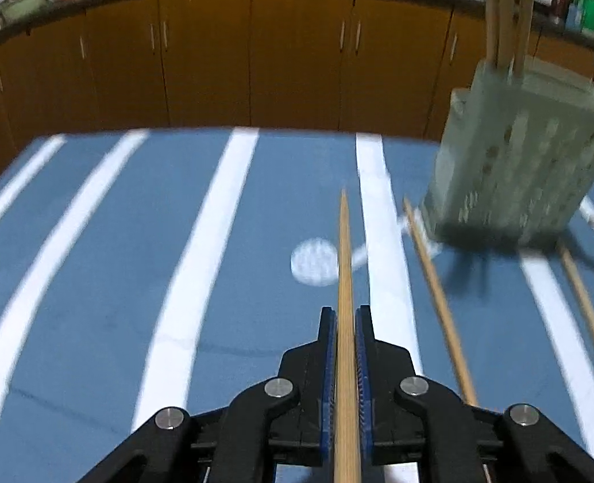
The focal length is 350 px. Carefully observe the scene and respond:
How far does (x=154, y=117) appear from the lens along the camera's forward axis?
143.8 cm

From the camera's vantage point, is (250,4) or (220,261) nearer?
(220,261)

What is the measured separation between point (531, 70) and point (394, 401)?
25.9cm

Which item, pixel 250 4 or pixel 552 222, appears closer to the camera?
pixel 552 222

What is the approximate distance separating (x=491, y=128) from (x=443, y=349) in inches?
5.49

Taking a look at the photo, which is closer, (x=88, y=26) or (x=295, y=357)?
(x=295, y=357)

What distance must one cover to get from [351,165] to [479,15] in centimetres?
122.1

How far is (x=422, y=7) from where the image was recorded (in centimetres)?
103.9

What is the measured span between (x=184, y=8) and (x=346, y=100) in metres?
0.767

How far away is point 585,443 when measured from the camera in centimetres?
13.5

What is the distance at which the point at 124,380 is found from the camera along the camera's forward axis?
0.582 ft

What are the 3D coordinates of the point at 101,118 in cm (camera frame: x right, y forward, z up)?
(-95.3, 144.0, 56.4)

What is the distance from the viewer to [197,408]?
6.71 inches

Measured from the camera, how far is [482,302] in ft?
0.724

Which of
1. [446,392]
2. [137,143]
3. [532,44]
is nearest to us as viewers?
[446,392]

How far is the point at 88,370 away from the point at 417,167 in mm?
332

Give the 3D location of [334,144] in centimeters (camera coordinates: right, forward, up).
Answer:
(3.7, 35.7, 10.0)

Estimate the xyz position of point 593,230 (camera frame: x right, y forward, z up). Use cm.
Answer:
(31.3, 28.0, 0.9)

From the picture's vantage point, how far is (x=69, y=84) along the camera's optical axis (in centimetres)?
130.3

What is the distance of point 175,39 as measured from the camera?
118.4cm

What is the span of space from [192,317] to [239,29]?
127.5cm

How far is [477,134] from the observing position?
0.622ft

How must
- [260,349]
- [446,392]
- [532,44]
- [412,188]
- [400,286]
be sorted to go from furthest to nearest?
[532,44] → [412,188] → [400,286] → [260,349] → [446,392]
